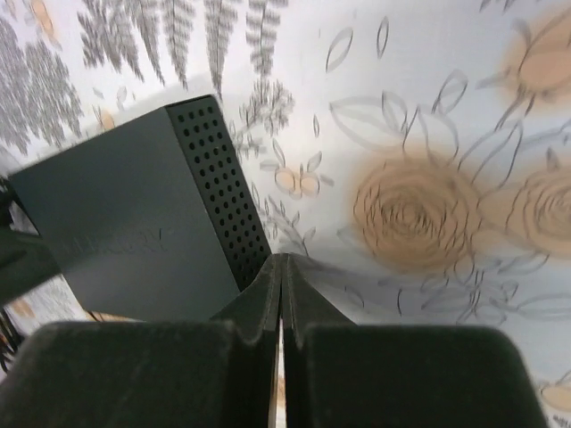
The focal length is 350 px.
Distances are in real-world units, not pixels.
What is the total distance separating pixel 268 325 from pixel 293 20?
9.0 cm

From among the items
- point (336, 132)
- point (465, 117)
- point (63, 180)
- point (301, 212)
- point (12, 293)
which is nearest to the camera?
point (465, 117)

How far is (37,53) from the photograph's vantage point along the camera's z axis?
182 mm

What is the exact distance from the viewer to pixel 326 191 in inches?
5.01

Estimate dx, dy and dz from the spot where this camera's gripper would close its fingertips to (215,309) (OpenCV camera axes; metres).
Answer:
(-0.029, 0.021, 0.003)

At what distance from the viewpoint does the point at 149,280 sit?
0.171m

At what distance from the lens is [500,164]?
3.73 inches

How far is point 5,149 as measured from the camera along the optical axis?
0.252m

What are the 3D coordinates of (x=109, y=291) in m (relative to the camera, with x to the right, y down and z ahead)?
(-0.103, 0.043, 0.203)

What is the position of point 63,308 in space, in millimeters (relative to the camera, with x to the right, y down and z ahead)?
(-216, 88, 337)

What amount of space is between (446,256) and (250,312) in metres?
0.069

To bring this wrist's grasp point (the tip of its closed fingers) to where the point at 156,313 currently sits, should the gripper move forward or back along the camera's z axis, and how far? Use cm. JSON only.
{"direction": "forward", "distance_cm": 3.3}

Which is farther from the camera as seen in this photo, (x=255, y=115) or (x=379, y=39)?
(x=255, y=115)

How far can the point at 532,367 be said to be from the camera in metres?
0.115

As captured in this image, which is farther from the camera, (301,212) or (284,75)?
(301,212)

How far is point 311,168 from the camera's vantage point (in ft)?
0.414

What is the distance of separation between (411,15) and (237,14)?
5.7cm

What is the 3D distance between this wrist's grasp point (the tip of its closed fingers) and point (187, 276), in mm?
42

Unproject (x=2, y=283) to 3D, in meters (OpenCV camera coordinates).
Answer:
(-0.180, 0.042, 0.219)

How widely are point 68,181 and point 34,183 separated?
0.039m

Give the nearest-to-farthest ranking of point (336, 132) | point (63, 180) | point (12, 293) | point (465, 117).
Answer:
1. point (465, 117)
2. point (336, 132)
3. point (63, 180)
4. point (12, 293)

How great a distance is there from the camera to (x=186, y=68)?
13.6cm

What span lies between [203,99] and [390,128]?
0.069m

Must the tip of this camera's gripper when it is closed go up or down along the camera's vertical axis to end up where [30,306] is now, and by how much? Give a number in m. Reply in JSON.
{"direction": "down", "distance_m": 0.082}

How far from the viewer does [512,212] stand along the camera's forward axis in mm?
98

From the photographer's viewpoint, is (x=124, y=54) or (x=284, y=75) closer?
(x=284, y=75)

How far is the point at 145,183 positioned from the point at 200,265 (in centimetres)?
3.9
